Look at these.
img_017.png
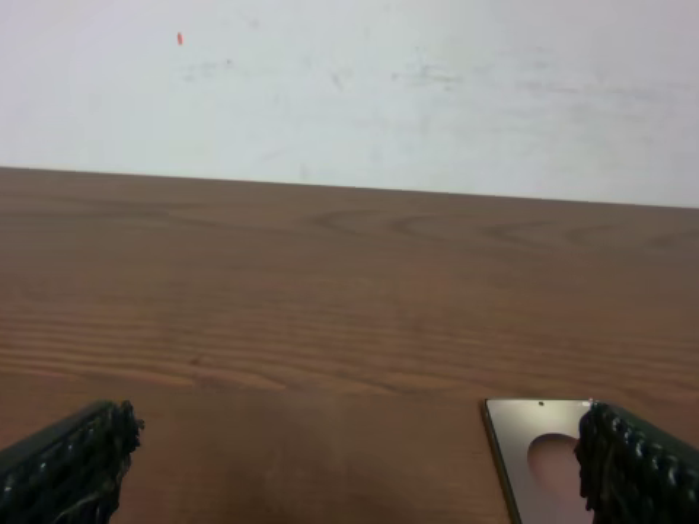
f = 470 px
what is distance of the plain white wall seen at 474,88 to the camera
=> 542 mm
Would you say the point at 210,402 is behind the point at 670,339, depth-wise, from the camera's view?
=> No
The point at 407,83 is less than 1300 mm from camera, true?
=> Yes
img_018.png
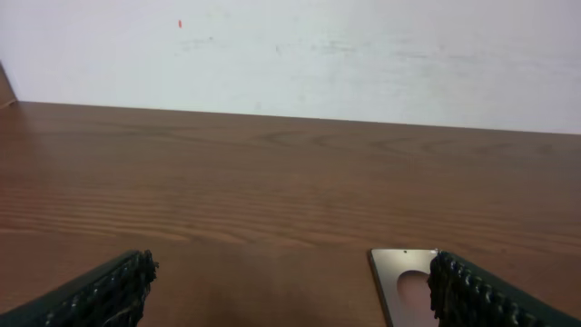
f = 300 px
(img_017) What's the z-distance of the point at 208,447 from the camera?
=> 278 mm
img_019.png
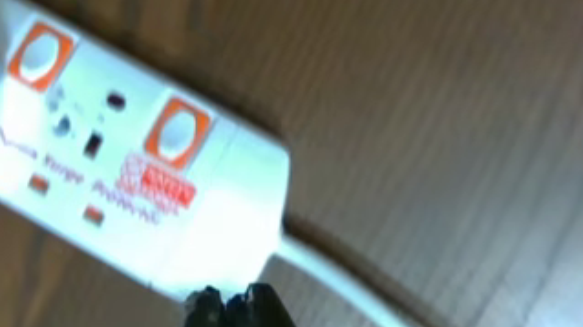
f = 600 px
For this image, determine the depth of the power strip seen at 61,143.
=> 197 mm
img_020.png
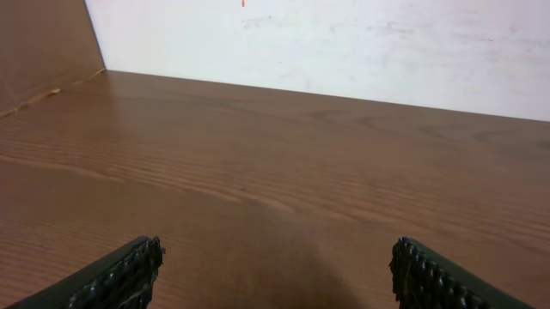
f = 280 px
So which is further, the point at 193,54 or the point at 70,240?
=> The point at 193,54
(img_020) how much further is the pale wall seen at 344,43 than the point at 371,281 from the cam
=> 280 mm
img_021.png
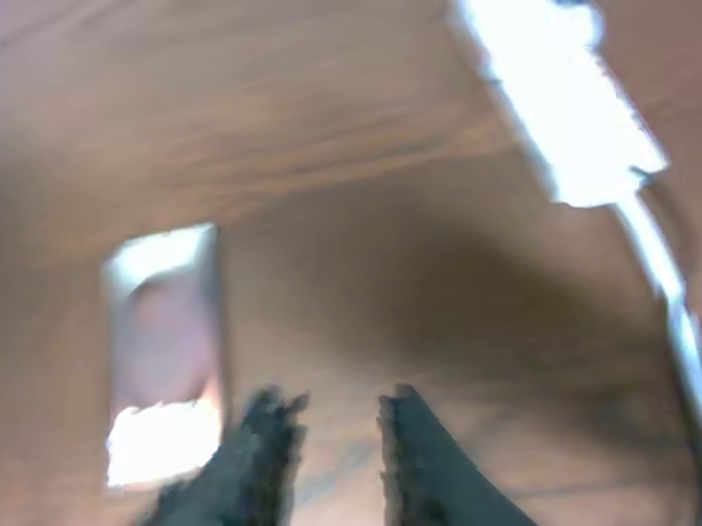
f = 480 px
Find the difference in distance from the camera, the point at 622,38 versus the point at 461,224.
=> 58 mm
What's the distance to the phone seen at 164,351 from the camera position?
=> 323 mm
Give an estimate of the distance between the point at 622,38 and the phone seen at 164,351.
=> 442 mm
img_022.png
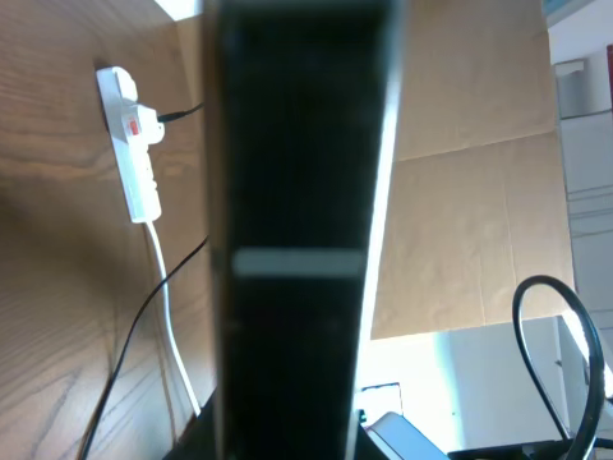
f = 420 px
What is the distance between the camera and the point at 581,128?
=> 2876 mm
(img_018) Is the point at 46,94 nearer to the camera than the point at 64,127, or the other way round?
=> The point at 64,127
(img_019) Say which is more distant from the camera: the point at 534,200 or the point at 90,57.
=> The point at 534,200
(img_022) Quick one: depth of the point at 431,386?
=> 3057 mm
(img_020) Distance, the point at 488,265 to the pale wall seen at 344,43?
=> 427 mm
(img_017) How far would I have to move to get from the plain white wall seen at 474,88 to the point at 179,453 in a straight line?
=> 476 mm
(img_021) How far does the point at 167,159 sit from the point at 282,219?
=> 120 mm
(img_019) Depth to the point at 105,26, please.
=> 213 mm
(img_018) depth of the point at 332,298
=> 270 mm
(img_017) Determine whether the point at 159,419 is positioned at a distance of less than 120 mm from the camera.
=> No
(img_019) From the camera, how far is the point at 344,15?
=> 213 mm
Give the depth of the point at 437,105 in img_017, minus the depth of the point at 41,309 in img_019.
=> 316 mm
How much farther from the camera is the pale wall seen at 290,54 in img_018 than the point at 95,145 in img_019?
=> 350 mm
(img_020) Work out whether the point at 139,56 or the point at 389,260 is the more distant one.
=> The point at 139,56
